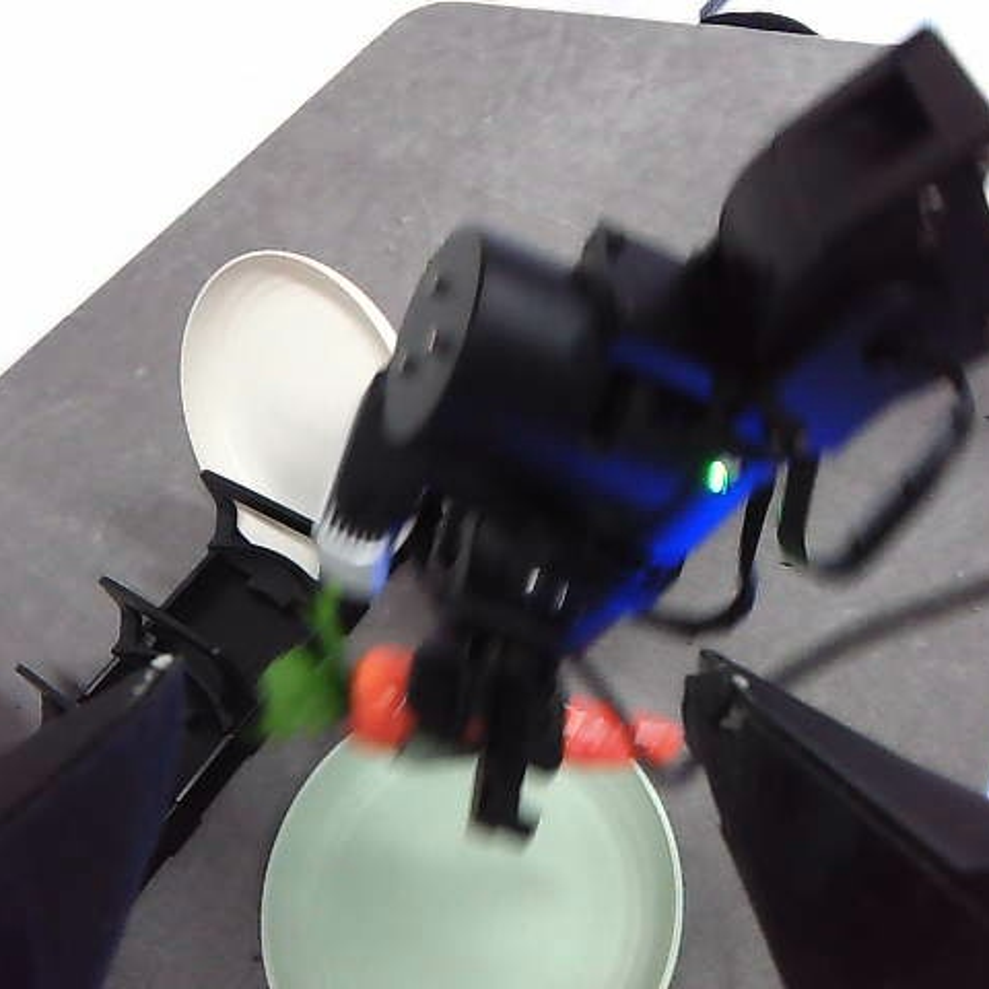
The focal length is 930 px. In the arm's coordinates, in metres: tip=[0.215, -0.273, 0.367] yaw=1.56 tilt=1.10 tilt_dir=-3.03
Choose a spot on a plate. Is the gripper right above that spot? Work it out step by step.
Plate: pixel (474, 884)
Where the gripper would land: below the image
Gap right in the image ≈ -0.070 m
Gap up in the image ≈ 0.094 m
Image right, in the arm's axes = (cos(yaw), sin(yaw)) = (cos(1.56), sin(1.56)) = (0.011, 1.000)
Image up, in the arm's axes = (-sin(yaw), cos(yaw)) = (-1.000, 0.011)
Move = gap right × image right + gap up × image up = -0.070 × (0.011, 1.000) + 0.094 × (-1.000, 0.011) = (-0.095, -0.069) m
Target = tip + move = (0.215, -0.273) + (-0.095, -0.069) = (0.120, -0.342) m
Length of the move = √((-0.095)² + (-0.069)²) = 0.117 m
Lined up (within 0.02 m)? 0.117 ≥ 0.02, so no
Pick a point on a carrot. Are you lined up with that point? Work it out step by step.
Carrot: pixel (382, 697)
Where the gripper would land: below the image
Gap right in the image ≈ -0.061 m
Gap up in the image ≈ 0.094 m
Image right, in the arm's axes = (cos(yaw), sin(yaw)) = (cos(1.56), sin(1.56)) = (0.011, 1.000)
Image up, in the arm's axes = (-sin(yaw), cos(yaw)) = (-1.000, 0.011)
Move = gap right × image right + gap up × image up = -0.061 × (0.011, 1.000) + 0.094 × (-1.000, 0.011) = (-0.095, -0.060) m
Target = tip + move = (0.215, -0.273) + (-0.095, -0.060) = (0.120, -0.333) m
Length of the move = √((-0.095)² + (-0.060)²) = 0.112 m
Lined up (within 0.02 m)? 0.112 ≥ 0.02, so no
